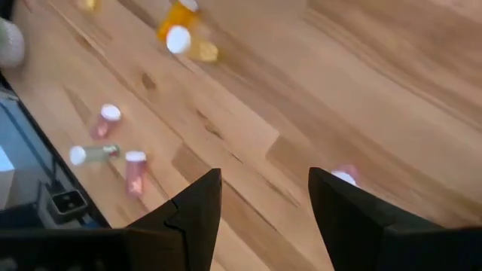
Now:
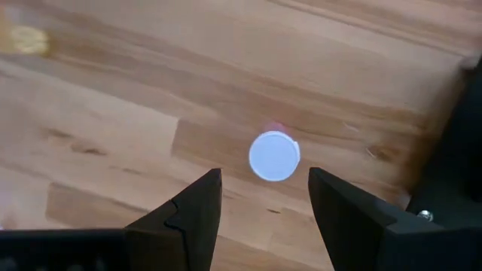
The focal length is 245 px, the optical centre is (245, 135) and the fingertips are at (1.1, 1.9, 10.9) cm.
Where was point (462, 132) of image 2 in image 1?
out of view
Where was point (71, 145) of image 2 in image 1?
[205, 124]
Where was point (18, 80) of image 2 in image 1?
[192, 73]
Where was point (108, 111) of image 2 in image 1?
[236, 111]
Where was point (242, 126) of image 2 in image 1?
[325, 159]
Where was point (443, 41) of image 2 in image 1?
out of view
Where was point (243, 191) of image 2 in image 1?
[301, 201]
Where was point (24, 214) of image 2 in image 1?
[159, 155]
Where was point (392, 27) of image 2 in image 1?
out of view
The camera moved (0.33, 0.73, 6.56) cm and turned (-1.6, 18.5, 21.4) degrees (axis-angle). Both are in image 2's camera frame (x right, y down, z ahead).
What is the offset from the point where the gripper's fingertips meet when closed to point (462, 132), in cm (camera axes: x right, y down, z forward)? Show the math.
Match in image 1: out of view, so can't triangulate
Depth ≈ 15.3 cm
Right of the camera ≈ 13.8 cm
Down from the camera ≈ -0.2 cm
Offset = (right, down, depth) − fingertips = (13.8, -0.2, 15.3) − (1.1, 1.9, 10.9) = (12.7, -2.1, 4.4) cm
Would the fingertips close on that exact spot? no
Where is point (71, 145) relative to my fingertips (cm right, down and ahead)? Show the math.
Match in image 1: (205, 124)
Lens distortion: small
Without the rotation = (205, 124) rotated by (1.6, -18.5, -21.4) degrees = (115, 149)
Shift in x = 115 − 71 = 44 px
Pixels from centre = 115 − 245 = -130 px
Depth = (focal length × move right − pixels from centre × move ahead) ÷ shift = (245 × 0.33 − (-130) × 6.56) ÷ 44 = (80.85 − (-852.8)) ÷ 44 = 933.65 ÷ 44 = 21.2 cm
Right of the camera ≈ -15.4 cm
Down from the camera ≈ 0.9 cm
Offset = (right, down, depth) − fingertips = (-15.4, 0.9, 21.2) − (1.1, 1.9, 10.9) = (-16.5, -1.0, 10.3) cm
Would the fingertips close on that exact spot? no
